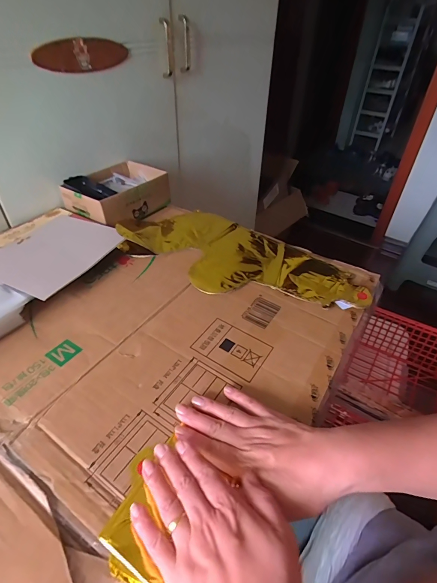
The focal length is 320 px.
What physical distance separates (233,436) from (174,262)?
12.77 inches

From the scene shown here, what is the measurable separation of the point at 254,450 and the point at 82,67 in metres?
0.70

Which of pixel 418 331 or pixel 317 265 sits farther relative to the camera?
pixel 418 331

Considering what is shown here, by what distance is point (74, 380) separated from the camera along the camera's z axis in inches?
14.93

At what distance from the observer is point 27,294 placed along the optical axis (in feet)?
1.48

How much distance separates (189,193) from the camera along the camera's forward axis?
1.50 meters

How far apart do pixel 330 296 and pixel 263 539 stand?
357 mm

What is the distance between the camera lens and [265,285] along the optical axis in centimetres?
52.4

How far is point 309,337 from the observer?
44.8 centimetres

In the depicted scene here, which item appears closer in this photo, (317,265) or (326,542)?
(326,542)

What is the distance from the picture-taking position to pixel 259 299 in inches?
19.69

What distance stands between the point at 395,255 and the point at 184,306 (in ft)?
7.64

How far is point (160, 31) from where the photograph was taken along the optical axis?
0.67 metres

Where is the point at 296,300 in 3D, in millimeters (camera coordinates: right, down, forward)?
(122, 14, 504)

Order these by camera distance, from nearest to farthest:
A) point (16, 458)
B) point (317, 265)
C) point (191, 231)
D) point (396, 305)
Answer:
point (16, 458), point (317, 265), point (191, 231), point (396, 305)

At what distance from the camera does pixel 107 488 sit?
301 mm

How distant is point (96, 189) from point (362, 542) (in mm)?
731

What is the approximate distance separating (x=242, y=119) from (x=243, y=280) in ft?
3.22

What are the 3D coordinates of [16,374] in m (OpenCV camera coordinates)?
(-0.243, 0.099, 0.389)

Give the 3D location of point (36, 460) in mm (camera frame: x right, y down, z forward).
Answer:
(-177, 165, 315)

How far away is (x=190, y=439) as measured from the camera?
32.3 cm

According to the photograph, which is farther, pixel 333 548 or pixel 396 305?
pixel 396 305

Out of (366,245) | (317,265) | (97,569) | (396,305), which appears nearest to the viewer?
(97,569)
